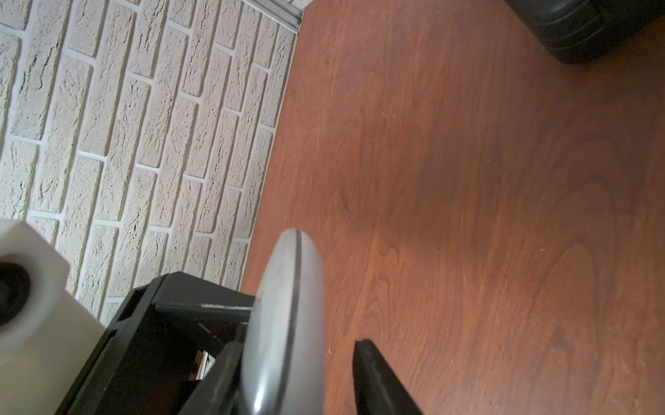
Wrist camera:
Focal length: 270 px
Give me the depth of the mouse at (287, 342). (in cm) approx. 6.6 cm
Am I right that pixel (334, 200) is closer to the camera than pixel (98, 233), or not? yes
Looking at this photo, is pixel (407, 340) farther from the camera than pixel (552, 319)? yes
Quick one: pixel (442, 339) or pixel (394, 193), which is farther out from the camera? pixel (394, 193)
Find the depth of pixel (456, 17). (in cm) approx. 28.2 cm
